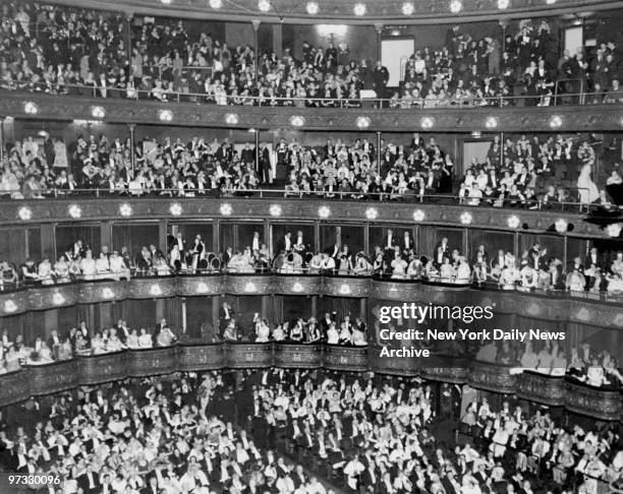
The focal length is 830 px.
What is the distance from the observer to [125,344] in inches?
1387

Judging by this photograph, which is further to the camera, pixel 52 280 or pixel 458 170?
pixel 458 170

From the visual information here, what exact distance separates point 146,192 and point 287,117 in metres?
7.51

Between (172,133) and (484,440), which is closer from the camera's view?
(484,440)

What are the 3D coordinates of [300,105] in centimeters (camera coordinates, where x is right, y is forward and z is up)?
(-51, 3922, 674)

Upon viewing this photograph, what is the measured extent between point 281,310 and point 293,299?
81 cm

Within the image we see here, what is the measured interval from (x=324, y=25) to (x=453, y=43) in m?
7.24

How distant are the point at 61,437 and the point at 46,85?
14.2 metres

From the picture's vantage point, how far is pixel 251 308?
40.8 meters

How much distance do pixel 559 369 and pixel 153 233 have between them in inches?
763

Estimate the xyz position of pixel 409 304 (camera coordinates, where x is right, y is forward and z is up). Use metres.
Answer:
(4.30, 36.16, -2.52)

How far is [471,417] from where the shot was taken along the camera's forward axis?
33844 mm

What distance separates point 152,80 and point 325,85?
26.5 feet

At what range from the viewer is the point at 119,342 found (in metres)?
34.9

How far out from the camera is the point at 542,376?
3064cm

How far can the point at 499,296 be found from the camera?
109 ft

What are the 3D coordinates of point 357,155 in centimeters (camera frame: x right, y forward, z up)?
(217, 3869, 432)

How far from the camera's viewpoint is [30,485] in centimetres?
2848

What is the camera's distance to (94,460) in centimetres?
3022

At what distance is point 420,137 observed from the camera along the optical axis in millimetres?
39500
